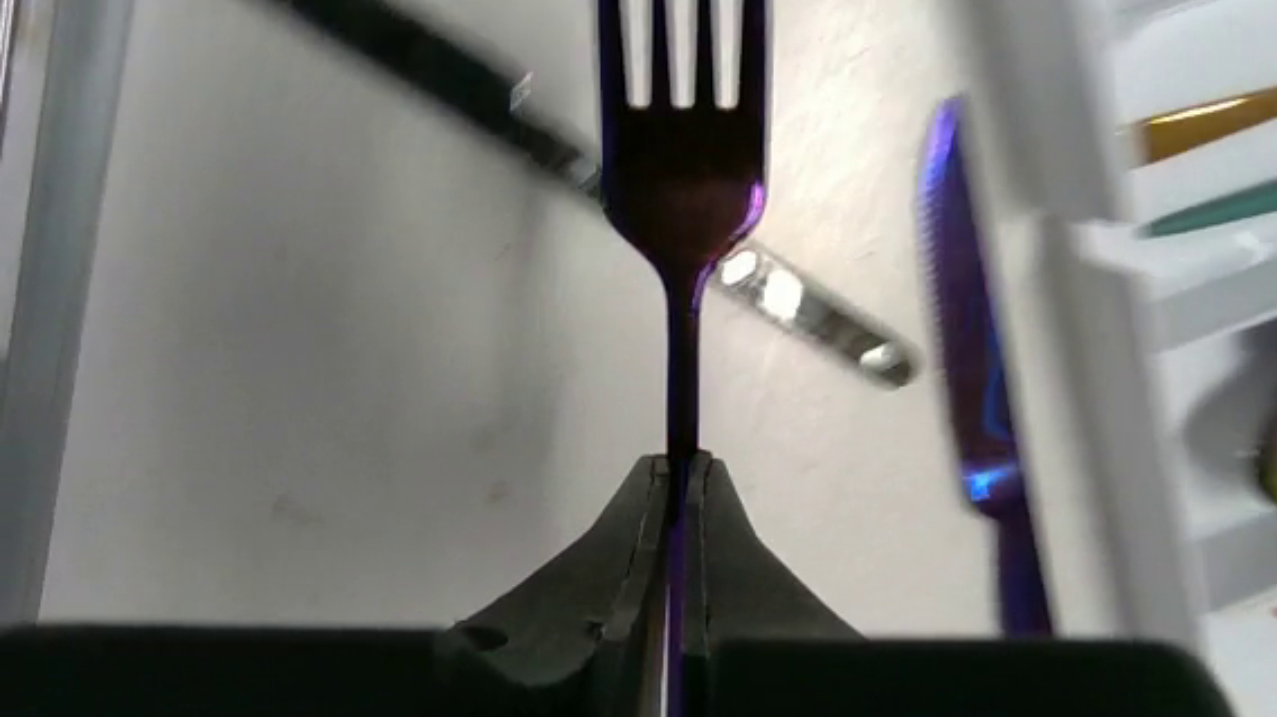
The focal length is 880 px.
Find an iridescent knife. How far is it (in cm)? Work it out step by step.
Position in the image: (992, 470)
Edge pixels: (945, 376), (1003, 366)
Span in the image = sqrt((1003 - 945)^2 + (376 - 366)^2) = 59 px
True span: about 1.7 cm
Depth = focal length * true span / span in the image = 880 * 1.7 / 59 = 25.4 cm
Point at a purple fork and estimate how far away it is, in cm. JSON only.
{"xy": [682, 171], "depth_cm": 12.4}
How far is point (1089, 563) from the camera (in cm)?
27.1
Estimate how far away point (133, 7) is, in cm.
19.8
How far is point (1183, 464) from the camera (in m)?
0.263
